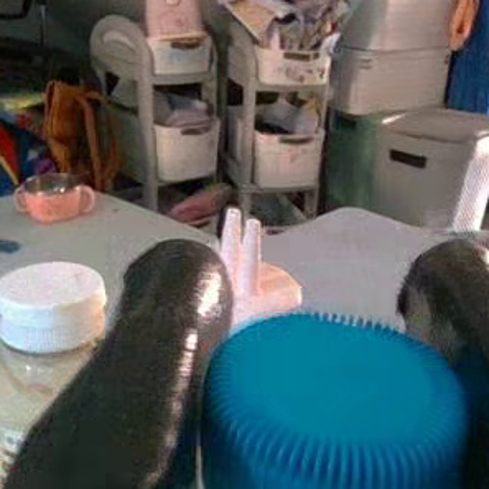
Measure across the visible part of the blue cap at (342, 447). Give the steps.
True size ≈ 2.8 cm
Opposite edges: (202, 424), (459, 467)
Size in the image = √((459 - 202)² + (467 - 424)²) = 261 px
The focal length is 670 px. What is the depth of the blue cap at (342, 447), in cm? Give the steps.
Distance from the camera = focal length · true size / size in the image = 670 · 2.8 / 261 = 7.2 cm
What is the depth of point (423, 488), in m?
0.067
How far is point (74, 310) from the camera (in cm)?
24.4
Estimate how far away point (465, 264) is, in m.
0.091
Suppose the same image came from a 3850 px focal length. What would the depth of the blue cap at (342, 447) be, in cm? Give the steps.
Distance from the camera = focal length · true size / size in the image = 3850 · 2.8 / 261 = 41.3 cm
